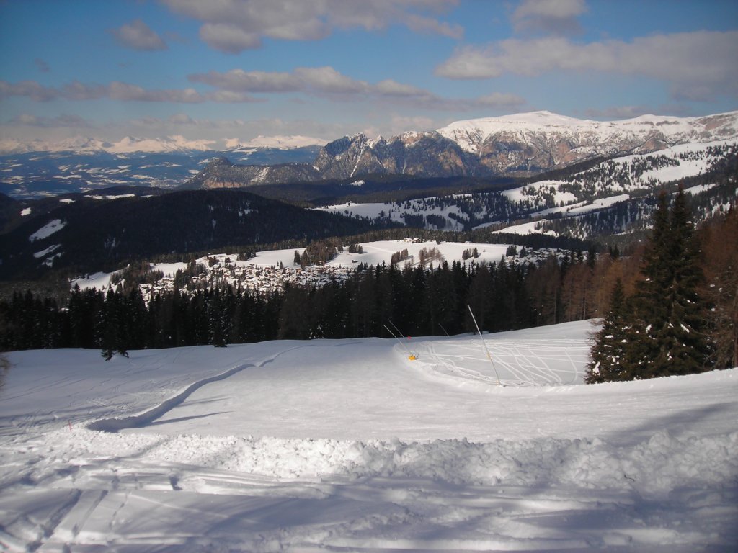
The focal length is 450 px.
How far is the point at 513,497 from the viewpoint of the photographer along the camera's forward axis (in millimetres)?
7691

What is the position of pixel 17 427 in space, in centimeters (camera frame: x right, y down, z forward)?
(-1399, 601, 1795)

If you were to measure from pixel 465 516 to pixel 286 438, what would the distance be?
6836mm

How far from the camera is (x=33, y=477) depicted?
1045cm

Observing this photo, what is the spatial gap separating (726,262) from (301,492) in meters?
28.9

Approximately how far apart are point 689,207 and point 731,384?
12009 millimetres

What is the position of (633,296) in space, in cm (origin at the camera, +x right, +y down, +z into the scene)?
(1552, 116, 2648)

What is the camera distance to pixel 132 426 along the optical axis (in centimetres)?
1819

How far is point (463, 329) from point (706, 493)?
64.9 m

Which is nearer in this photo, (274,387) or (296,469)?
(296,469)

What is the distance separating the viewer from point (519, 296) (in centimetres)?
7288

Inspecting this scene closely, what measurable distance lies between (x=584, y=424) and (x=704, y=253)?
75.3ft

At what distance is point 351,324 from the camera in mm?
69375

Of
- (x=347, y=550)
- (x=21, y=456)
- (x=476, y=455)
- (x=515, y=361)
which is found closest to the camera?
(x=347, y=550)

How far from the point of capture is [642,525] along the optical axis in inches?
251

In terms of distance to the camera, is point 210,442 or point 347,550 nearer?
point 347,550

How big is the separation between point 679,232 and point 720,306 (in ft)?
14.4

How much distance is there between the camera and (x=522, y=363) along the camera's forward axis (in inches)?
1385

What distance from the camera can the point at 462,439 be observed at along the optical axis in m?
10.8

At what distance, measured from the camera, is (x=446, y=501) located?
25.3 feet

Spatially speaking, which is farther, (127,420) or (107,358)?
(107,358)

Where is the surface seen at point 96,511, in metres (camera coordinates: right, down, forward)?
(-5.06, 4.37, 8.37)

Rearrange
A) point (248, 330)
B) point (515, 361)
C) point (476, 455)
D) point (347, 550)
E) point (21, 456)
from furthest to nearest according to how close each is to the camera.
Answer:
point (248, 330)
point (515, 361)
point (21, 456)
point (476, 455)
point (347, 550)
